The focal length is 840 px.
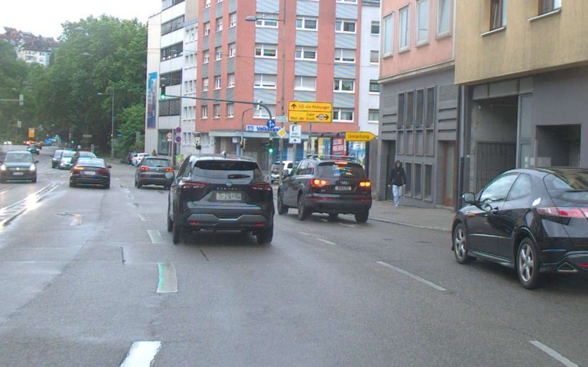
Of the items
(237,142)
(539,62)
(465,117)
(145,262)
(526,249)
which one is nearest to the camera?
(526,249)

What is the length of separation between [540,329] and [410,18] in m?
26.6

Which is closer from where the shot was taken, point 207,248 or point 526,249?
point 526,249

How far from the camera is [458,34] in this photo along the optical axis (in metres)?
27.0

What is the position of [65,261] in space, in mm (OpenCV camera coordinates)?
(-3323, 1078, 12416)

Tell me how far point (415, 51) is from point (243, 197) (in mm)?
19683

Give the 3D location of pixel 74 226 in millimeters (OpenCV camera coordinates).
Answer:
(-4885, 899, 18926)

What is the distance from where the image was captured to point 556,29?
20.5m

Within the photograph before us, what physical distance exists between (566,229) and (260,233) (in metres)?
6.88

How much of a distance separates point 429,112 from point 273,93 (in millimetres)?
49191

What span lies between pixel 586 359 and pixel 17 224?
15255 mm

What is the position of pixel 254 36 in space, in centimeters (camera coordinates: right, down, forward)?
(-372, -1328, 7896)

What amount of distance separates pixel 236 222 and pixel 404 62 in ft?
69.0

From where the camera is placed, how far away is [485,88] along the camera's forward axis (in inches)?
1041

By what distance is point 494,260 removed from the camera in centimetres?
1148

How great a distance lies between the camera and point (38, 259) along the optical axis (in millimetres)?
12660

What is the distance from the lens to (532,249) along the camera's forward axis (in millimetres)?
10115

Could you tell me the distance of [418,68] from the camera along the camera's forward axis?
3226 cm

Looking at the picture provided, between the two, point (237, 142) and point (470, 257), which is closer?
point (470, 257)

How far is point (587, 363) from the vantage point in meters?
6.38

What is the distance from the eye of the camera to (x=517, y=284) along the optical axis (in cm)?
1047

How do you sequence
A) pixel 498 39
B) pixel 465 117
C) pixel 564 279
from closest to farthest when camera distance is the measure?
1. pixel 564 279
2. pixel 498 39
3. pixel 465 117
